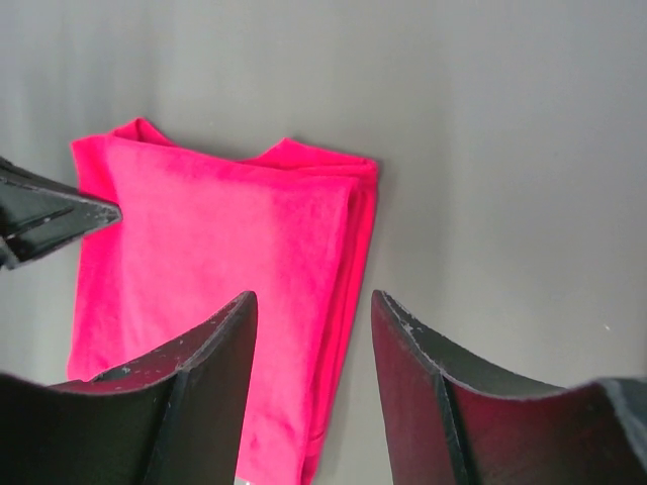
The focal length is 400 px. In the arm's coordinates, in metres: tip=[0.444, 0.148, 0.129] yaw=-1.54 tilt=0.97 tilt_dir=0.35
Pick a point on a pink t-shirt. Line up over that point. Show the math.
Pink t-shirt: at (222, 283)
Where the gripper would land: (387, 283)
Error right in the image ≈ -0.107 m
Error up in the image ≈ -0.002 m
Image right, in the arm's axes = (cos(yaw), sin(yaw)) = (cos(-1.54), sin(-1.54)) = (0.031, -1.000)
Image up, in the arm's axes = (-sin(yaw), cos(yaw)) = (1.000, 0.031)
Move = error right * image right + error up * image up = -0.107 * (0.031, -1.000) + (-0.002) * (1.000, 0.031) = (-0.005, 0.107) m
Target = tip + move = (0.444, 0.148) + (-0.005, 0.107) = (0.439, 0.255) m
Length of the move = sqrt((-0.005)^2 + 0.107^2) = 0.107 m
Lined up to begin with (within 0.02 m)? 0.107 >= 0.02, so no
